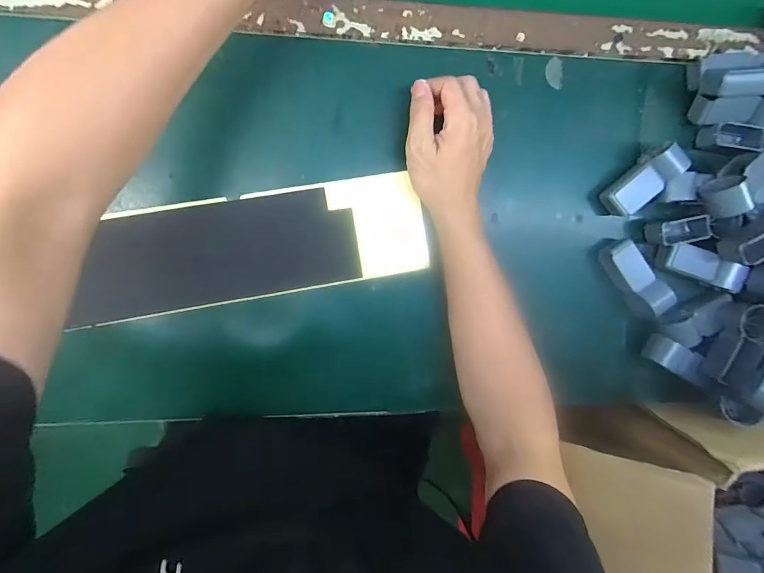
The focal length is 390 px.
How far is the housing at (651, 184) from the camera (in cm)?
41.6
